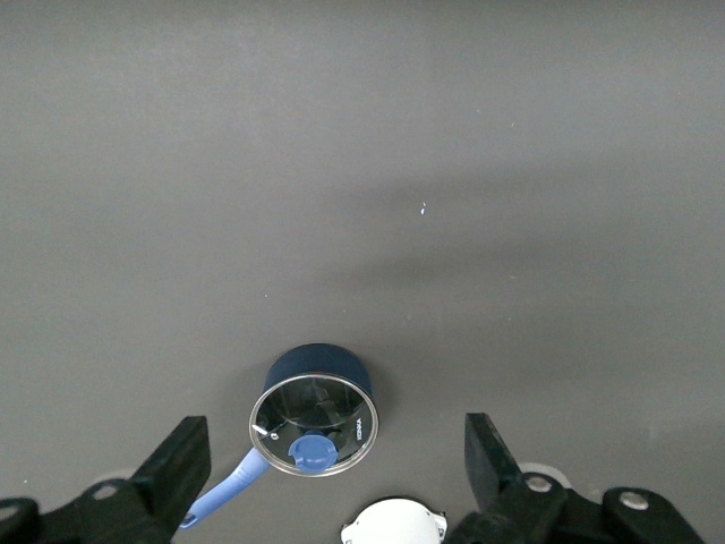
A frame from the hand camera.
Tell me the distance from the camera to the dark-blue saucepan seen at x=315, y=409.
59.4 cm.
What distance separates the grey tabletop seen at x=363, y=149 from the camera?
53.5 cm.
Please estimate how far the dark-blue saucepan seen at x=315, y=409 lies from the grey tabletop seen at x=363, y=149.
34.7 cm.
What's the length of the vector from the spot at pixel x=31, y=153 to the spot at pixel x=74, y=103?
8.3 cm.
